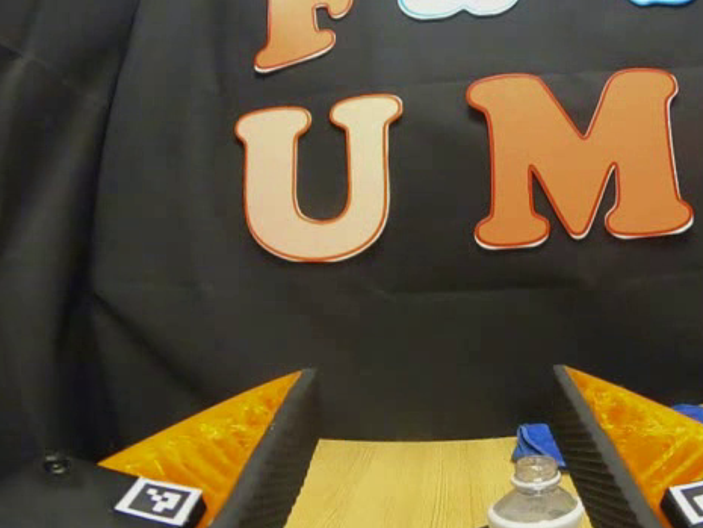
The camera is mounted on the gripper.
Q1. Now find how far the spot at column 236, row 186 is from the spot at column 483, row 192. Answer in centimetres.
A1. approx. 36.2 cm

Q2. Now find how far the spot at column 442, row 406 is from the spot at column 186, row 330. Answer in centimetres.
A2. approx. 39.9 cm

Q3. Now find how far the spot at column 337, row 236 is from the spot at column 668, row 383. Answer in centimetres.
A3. approx. 53.7 cm

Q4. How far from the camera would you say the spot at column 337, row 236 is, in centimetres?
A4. approx. 65.9 cm

